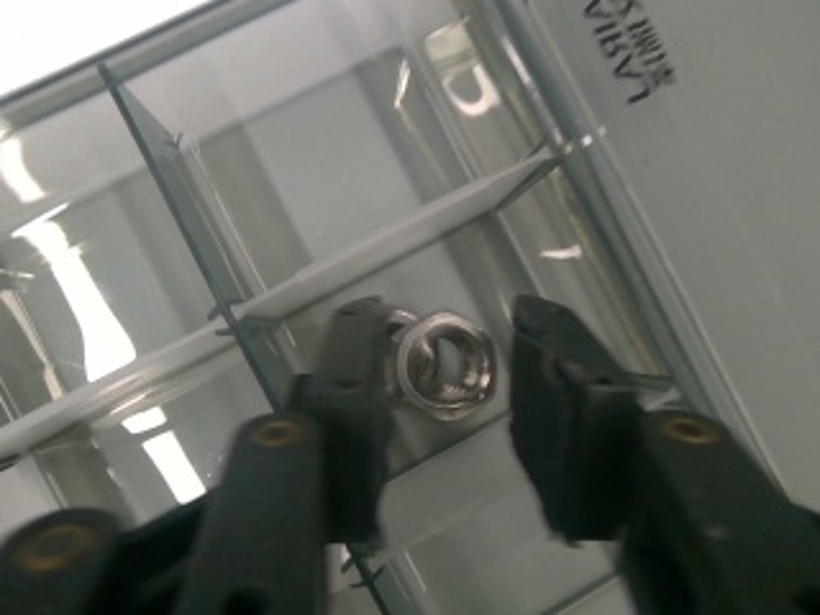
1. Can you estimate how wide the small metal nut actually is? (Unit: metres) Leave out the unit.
0.022
